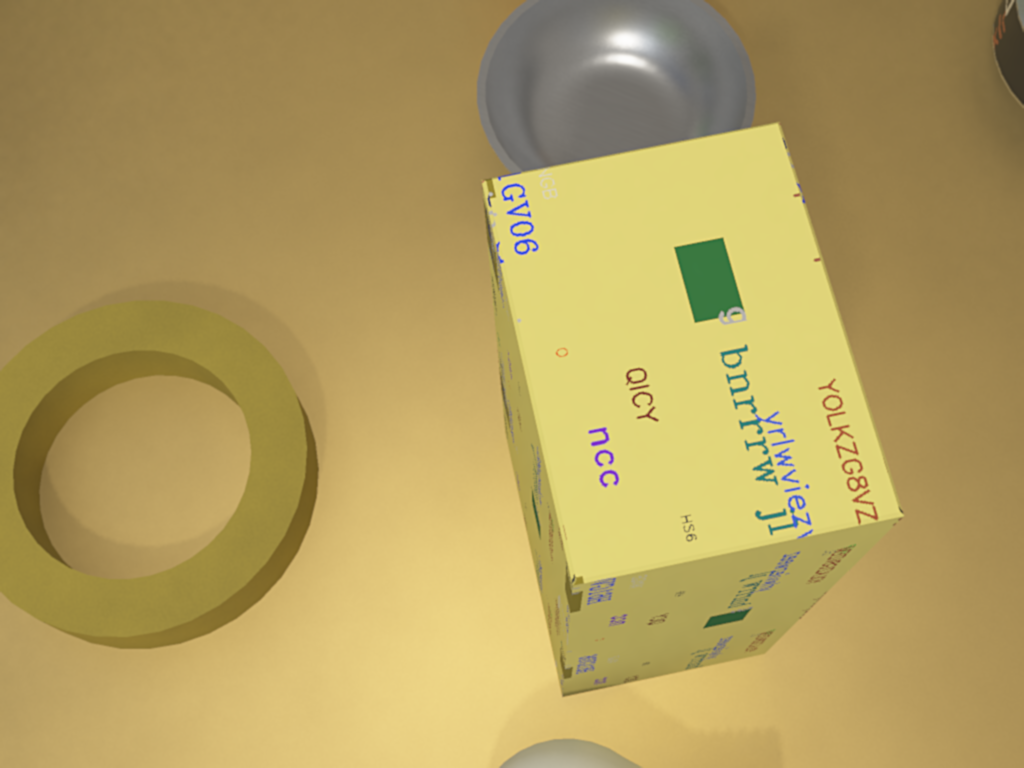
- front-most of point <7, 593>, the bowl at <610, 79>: point <7, 593>
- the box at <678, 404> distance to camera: 27 centimeters
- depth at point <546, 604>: 40 centimeters
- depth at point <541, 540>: 35 centimeters
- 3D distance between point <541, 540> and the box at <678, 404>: 9 centimeters
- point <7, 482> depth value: 43 centimeters
